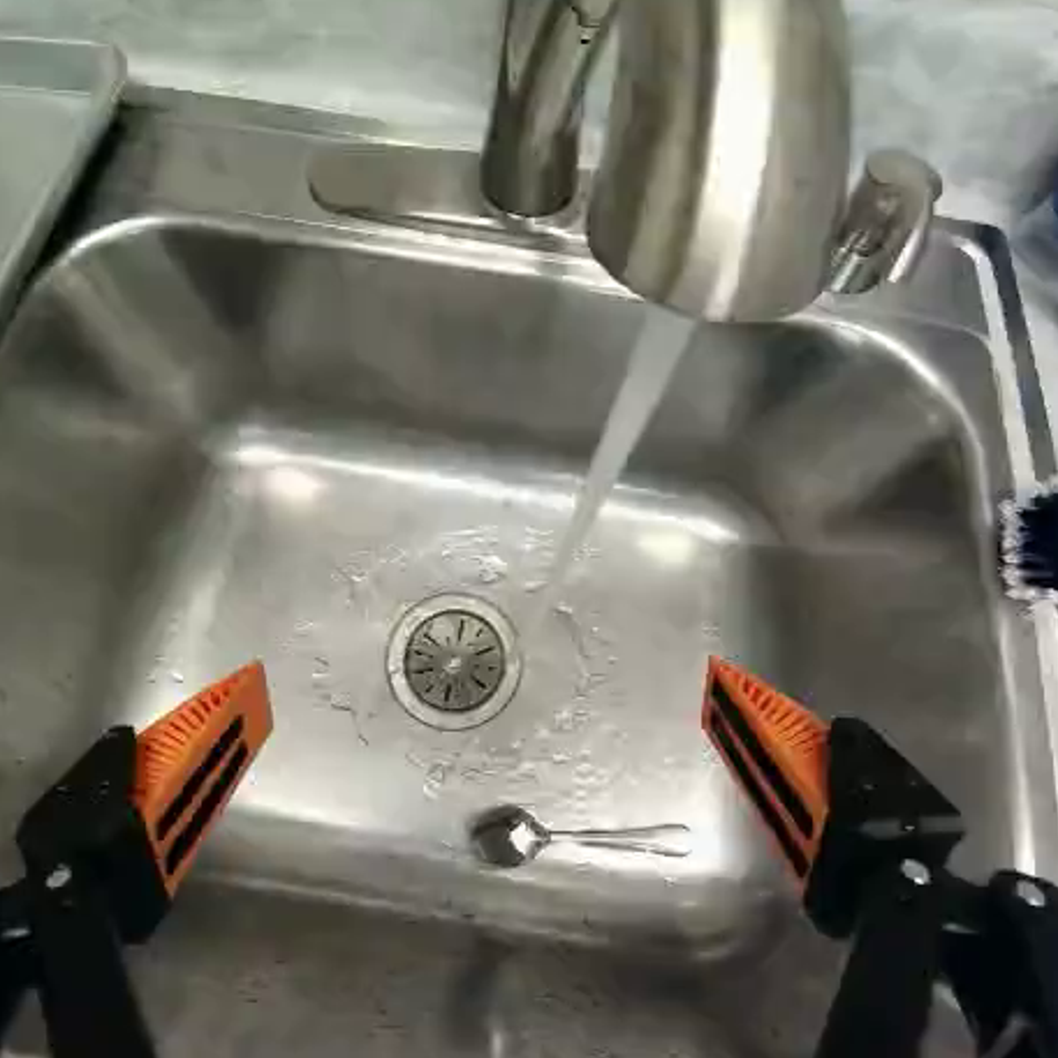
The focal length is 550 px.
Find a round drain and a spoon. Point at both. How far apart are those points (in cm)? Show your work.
Round drain: at (452, 647), depth ≈ 47.2 cm
Spoon: at (510, 836), depth ≈ 43.1 cm
Gap across the image ≈ 14.9 cm
Depth gap = 47.2 − 43.1 = 4.1 cm
Total distance = √(gap across the image² + depth gap²) = √(14.9² + 4.1²) = 15.5 cm
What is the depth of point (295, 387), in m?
0.441
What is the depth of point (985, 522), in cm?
28.6
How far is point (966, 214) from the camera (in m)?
0.355
